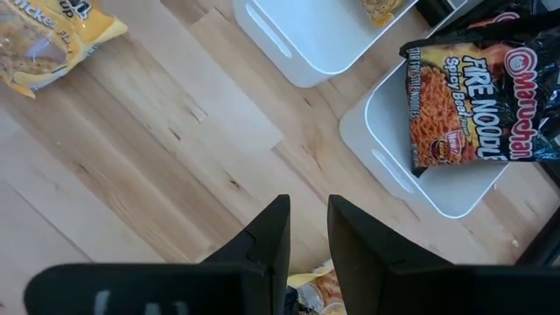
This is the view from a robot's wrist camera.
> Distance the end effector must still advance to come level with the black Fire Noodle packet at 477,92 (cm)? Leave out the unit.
15.3
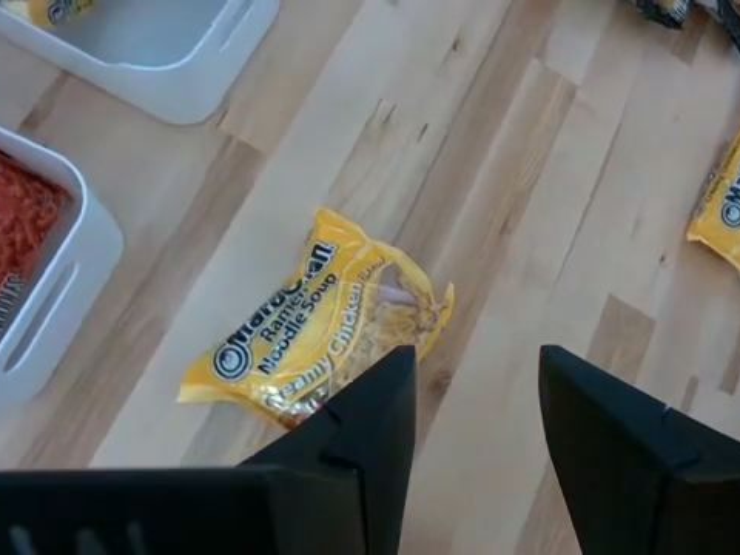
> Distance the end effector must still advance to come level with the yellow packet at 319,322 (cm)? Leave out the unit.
17.0
